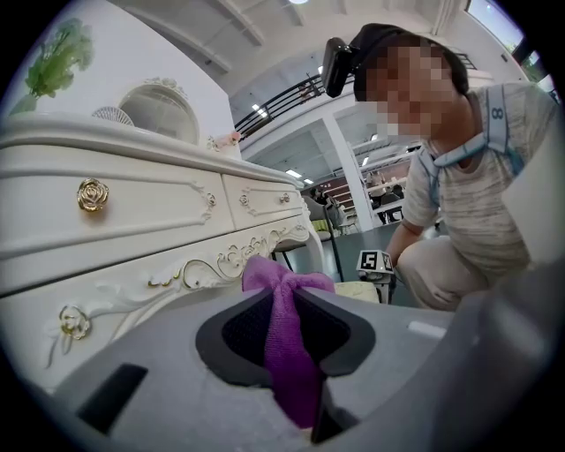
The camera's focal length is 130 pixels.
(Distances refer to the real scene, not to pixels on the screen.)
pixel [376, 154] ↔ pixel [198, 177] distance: 3792 millimeters
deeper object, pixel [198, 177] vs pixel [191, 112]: Pixel [191, 112]
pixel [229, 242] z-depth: 219 millimeters
